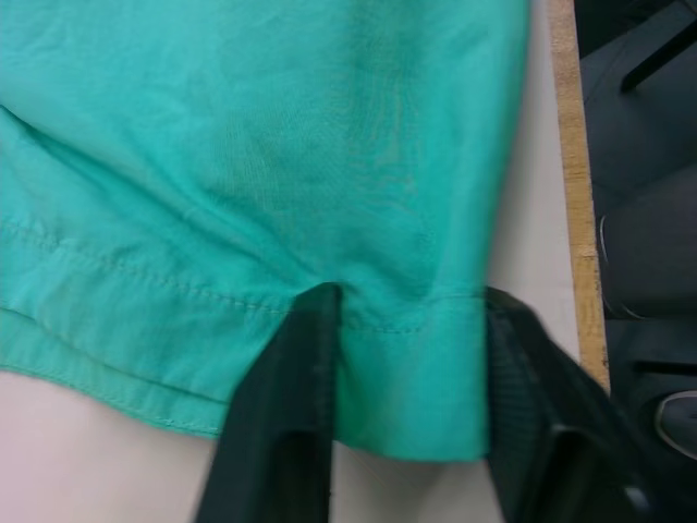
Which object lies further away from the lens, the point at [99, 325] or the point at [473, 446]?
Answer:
The point at [99, 325].
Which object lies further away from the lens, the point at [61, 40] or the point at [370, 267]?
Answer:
The point at [61, 40].
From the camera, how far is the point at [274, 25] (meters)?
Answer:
Approximately 0.098 metres.
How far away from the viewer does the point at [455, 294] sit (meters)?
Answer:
Approximately 0.079 metres.
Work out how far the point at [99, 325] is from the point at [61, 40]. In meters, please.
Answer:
Approximately 0.078 metres.
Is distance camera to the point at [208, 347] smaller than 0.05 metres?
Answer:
No.
